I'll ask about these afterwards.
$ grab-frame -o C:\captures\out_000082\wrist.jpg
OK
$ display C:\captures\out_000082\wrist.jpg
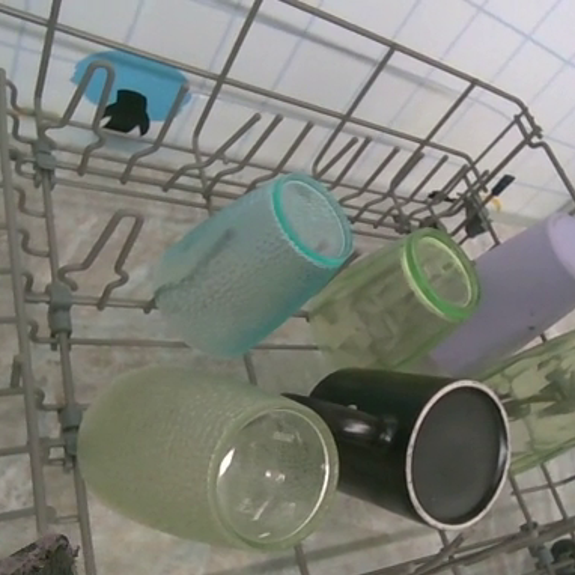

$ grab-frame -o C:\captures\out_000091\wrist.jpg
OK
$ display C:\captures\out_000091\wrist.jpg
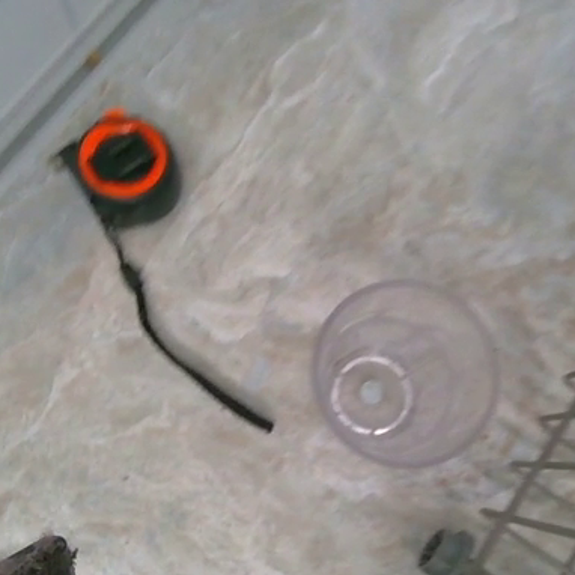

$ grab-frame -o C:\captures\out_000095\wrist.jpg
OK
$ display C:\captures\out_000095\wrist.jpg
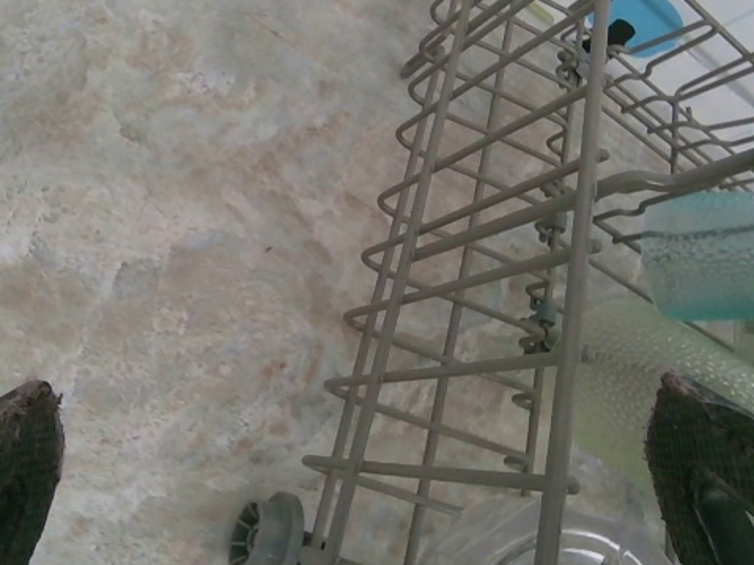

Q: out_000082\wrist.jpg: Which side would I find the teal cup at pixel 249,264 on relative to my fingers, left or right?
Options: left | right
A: left
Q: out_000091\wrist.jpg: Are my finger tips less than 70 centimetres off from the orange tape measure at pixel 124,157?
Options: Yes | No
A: Yes
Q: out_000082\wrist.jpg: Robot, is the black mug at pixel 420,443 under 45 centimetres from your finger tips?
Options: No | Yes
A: Yes
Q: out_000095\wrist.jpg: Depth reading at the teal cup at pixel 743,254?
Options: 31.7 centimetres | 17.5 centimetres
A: 31.7 centimetres
